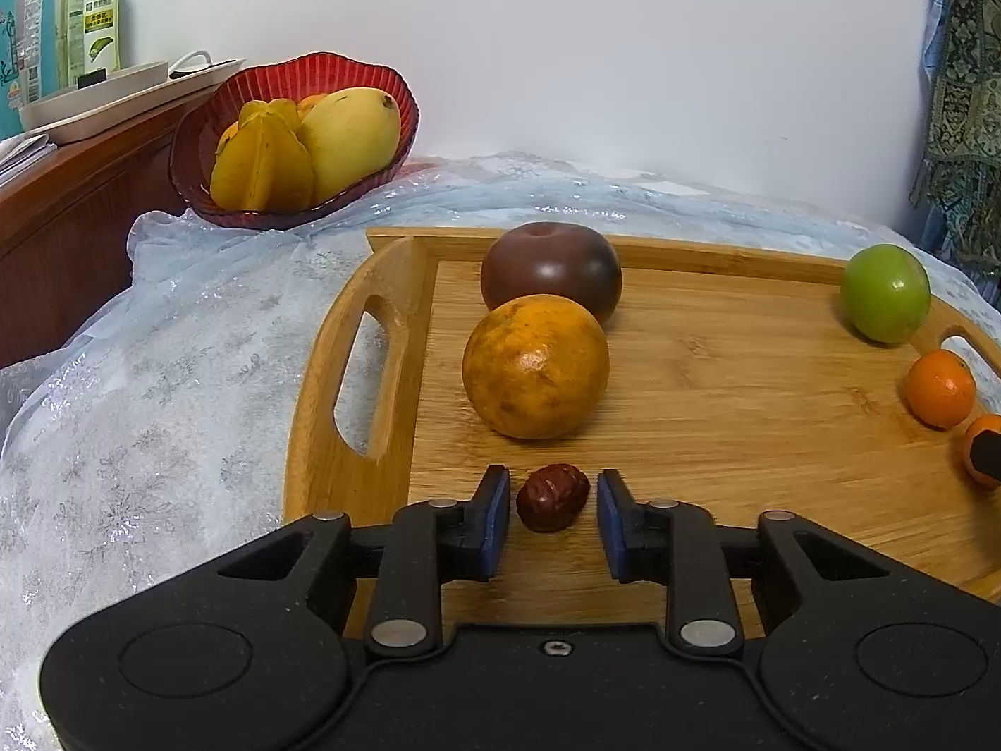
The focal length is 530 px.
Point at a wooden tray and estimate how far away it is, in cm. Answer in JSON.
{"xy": [744, 400], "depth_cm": 22.7}
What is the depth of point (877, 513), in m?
0.180
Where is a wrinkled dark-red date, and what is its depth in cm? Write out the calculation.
Position in the image: (553, 496)
Edges: (530, 529), (573, 466)
Apparent span = √((573 − 530)² + (529 − 466)²) = 76 px
True span ≈ 2.4 cm
Distance from the camera = focal length × true span / apparent span = 530 × 2.4 / 76 = 16.7 cm
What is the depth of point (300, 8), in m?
0.470
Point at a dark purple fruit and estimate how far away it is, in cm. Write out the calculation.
Position in the image: (541, 257)
Edges: (484, 260), (621, 277)
Apparent span = √((621 − 484)² + (277 − 260)²) = 138 px
True span ≈ 6.3 cm
Distance from the camera = focal length × true span / apparent span = 530 × 6.3 / 138 = 24.2 cm
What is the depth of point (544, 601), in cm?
14.5
